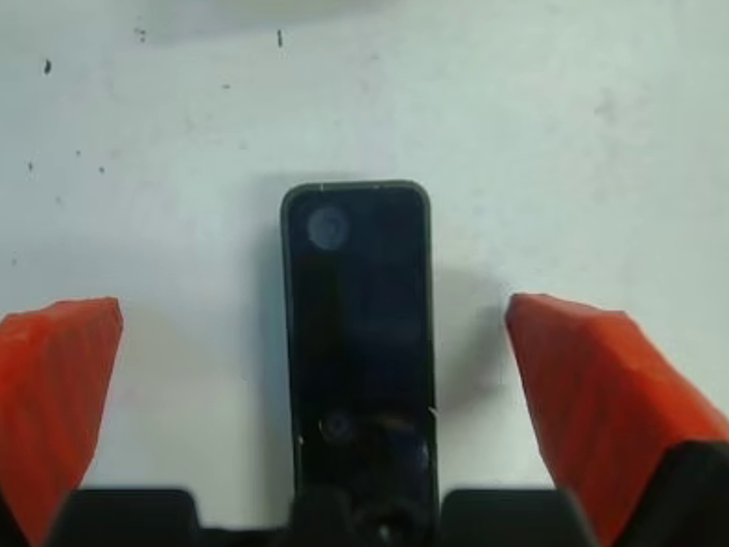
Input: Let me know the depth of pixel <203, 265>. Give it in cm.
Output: 12.3
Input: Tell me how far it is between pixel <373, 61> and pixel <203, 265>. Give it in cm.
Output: 5.7
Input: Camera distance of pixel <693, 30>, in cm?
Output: 13.6
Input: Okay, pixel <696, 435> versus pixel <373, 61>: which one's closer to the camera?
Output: pixel <696, 435>
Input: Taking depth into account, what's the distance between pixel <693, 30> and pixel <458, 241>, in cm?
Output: 6.7
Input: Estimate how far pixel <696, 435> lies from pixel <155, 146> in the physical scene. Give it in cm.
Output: 11.3
